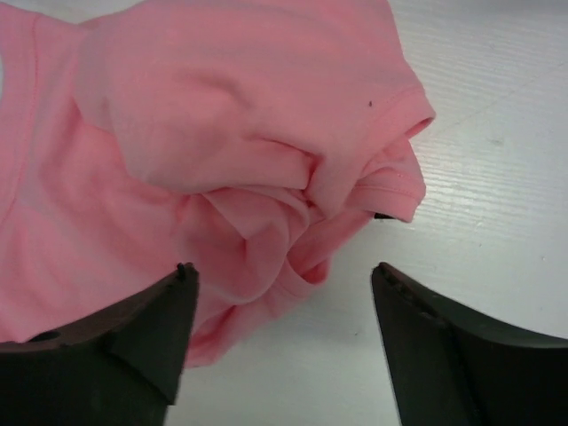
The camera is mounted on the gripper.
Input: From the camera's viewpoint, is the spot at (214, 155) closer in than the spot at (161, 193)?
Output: yes
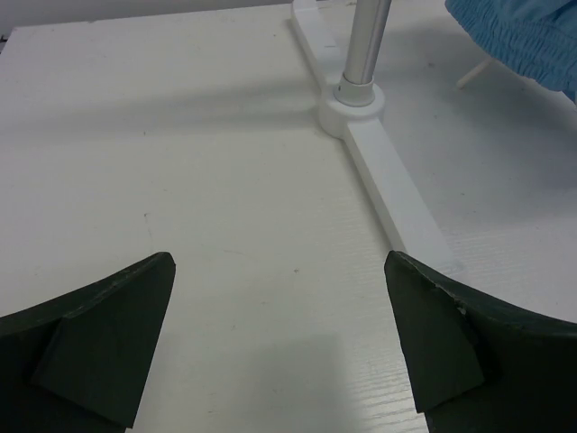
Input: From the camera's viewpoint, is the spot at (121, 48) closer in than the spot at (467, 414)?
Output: no
